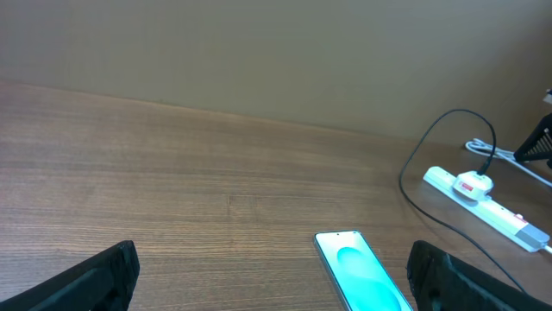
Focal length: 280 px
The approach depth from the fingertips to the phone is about 133 millimetres.
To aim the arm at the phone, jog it 97 millimetres right and 184 millimetres down.
